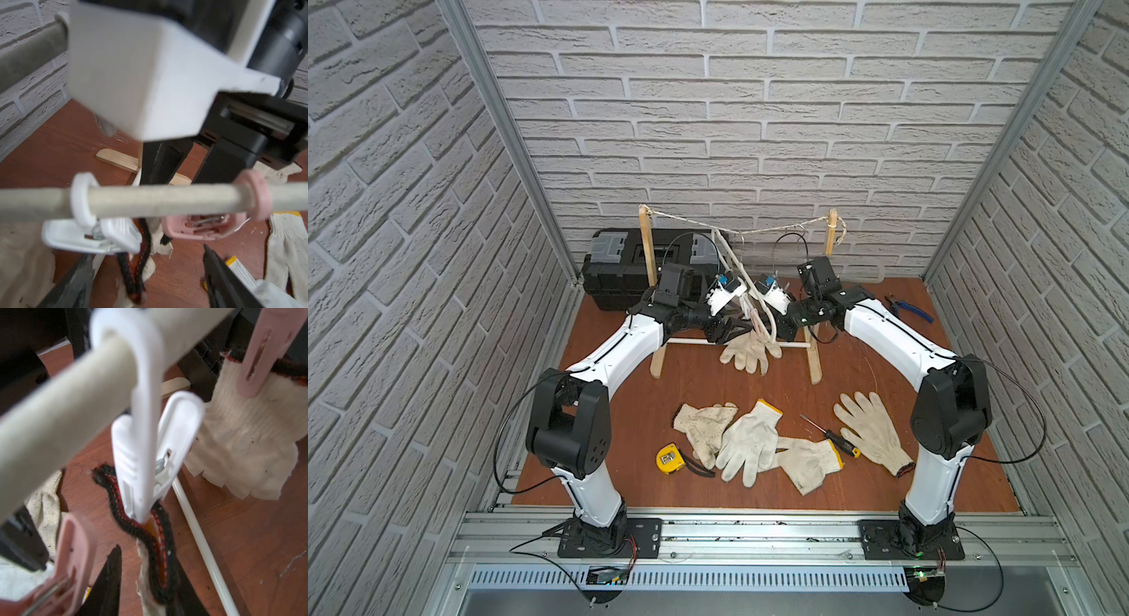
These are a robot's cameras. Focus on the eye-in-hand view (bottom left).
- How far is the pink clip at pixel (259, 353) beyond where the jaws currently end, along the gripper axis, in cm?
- Only counting the approach direction, the pink clip at pixel (259, 353) is forward of the fingertip plane by 5.4 cm.
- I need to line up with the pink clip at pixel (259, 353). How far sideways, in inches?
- Laterally, the pink clip at pixel (259, 353) lies away from the gripper tips by 2.7 in right.
